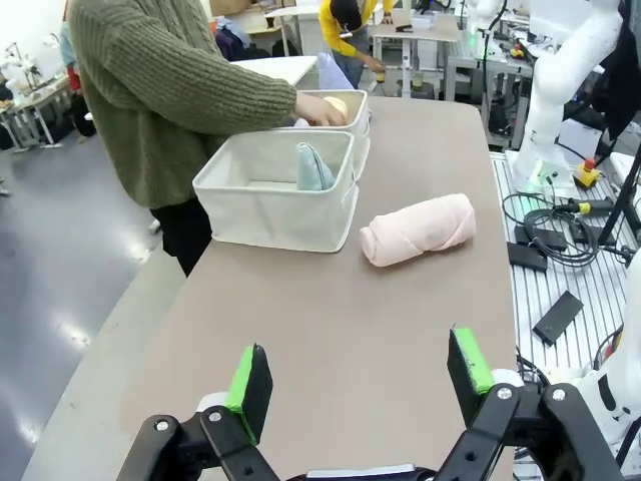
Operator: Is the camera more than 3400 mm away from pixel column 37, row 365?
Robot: No.
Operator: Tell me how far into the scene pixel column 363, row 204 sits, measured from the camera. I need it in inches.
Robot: 30.4 in.
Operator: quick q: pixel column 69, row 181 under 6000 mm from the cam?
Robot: Yes.
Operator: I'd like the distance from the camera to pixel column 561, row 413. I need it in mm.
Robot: 76 mm.
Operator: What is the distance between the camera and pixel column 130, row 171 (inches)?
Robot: 30.4 in.
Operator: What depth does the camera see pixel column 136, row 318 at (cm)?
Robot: 172.7 cm.
